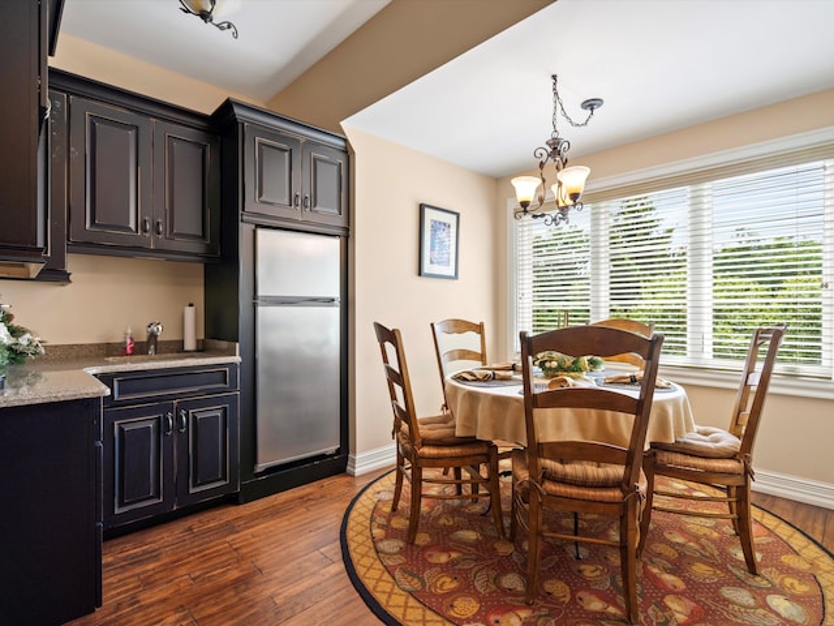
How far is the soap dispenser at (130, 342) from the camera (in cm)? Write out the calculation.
Endpoints: (129, 326), (129, 356)
True size ≈ 19.5 cm
Size in the image = 356 - 326 = 30 px
Focal length ≈ 410 px
Distance from the camera = focal length × true size / size in the image = 410 × 19.5 / 30 = 266.5 cm
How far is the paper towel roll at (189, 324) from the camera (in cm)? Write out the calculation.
Endpoints: (189, 303), (190, 351)
True size ≈ 34.8 cm
Size in the image = √((190 - 189)² + (351 - 303)²) = 48 px
Distance from the camera = focal length × true size / size in the image = 410 × 34.8 / 48 = 297.2 cm
